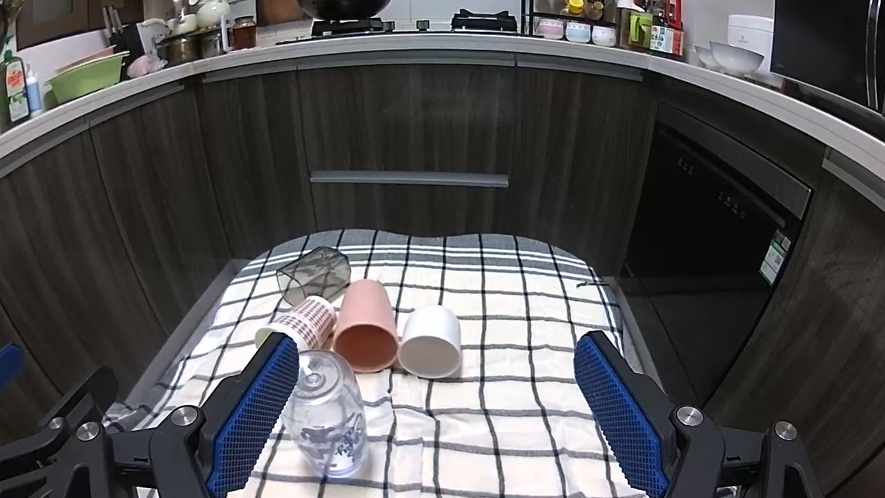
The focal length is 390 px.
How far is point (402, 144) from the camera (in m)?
1.061
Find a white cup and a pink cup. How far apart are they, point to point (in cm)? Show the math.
White cup: pixel (431, 336), depth: about 38.9 cm
Pink cup: pixel (366, 338), depth: about 43.1 cm
Difference in the image plane: about 7.8 cm
Depth difference = 43.1 - 38.9 = 4.2 cm
Straight-line distance = sqrt(difference in the image plane^2 + depth difference^2) = sqrt(7.8^2 + 4.2^2) = 8.9 cm
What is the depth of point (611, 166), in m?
1.027
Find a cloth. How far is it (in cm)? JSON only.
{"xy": [491, 496], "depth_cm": 28.6}
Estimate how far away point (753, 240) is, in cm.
51.1
